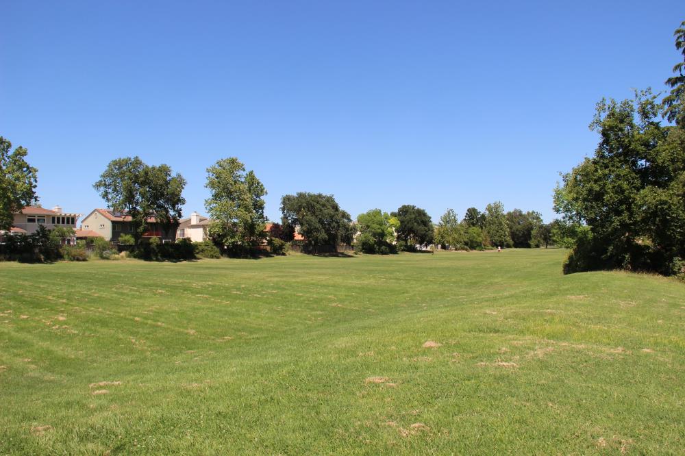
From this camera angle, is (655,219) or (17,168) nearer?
(655,219)

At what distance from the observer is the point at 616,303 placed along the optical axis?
61.1ft

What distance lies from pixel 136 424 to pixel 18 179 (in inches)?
2806

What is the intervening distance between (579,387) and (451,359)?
279cm

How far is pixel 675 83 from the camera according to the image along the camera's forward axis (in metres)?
50.1

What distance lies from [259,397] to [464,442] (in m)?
3.79

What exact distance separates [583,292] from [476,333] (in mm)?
11543

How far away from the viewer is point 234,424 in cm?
677

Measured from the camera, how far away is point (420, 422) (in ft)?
21.2

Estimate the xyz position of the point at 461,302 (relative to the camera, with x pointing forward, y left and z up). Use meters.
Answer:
(24.48, -6.47, -4.09)

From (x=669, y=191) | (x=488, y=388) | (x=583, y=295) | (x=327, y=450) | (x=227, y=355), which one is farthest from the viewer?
(x=669, y=191)

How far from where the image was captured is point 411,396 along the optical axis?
7605 mm

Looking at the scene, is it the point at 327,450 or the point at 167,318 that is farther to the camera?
the point at 167,318

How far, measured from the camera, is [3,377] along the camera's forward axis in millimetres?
12961

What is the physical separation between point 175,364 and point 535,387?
10.5 metres

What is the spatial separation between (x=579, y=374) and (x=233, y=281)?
32175mm

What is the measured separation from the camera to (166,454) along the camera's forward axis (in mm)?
5906

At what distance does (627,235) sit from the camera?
112 ft

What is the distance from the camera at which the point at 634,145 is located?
32.6 meters

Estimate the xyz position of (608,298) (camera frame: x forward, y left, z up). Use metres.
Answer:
(20.05, -11.87, -3.13)

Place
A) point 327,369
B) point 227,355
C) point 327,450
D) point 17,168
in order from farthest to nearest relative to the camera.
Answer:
point 17,168 > point 227,355 > point 327,369 > point 327,450

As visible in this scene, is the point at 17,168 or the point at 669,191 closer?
the point at 669,191

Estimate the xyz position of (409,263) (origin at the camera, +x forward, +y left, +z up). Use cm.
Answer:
(7219, -1084, -578)
